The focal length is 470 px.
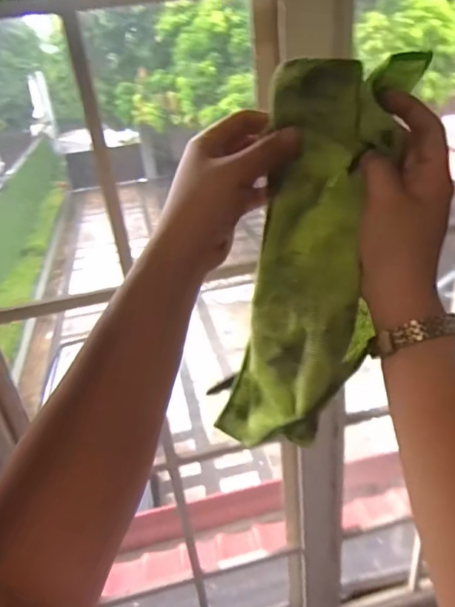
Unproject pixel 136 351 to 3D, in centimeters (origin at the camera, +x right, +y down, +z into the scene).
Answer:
(-5.7, 3.0, 29.3)

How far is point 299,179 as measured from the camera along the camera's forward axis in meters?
0.325

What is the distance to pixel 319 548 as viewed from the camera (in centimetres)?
75.6

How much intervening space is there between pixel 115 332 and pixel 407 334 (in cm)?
17.6

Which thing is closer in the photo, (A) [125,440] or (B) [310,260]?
(A) [125,440]

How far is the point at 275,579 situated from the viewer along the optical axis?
1.023 metres

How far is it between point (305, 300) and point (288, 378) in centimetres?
5.9

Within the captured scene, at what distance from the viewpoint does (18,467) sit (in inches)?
10.57

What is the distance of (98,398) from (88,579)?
100 millimetres

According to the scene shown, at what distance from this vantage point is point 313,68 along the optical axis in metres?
0.300

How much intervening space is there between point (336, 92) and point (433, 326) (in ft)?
0.523

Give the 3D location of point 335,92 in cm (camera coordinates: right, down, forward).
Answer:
(6.9, -13.6, 30.0)

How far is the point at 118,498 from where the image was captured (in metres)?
0.284

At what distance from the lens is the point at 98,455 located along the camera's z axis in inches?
11.12

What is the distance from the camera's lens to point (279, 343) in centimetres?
34.0

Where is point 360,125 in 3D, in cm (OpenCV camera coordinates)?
(8.6, -11.4, 30.0)

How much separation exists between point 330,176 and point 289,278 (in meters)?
0.076

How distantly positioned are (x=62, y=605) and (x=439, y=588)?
0.211 m

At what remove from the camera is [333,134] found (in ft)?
1.017

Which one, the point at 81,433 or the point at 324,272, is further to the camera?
the point at 324,272

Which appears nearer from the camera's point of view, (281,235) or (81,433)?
(81,433)
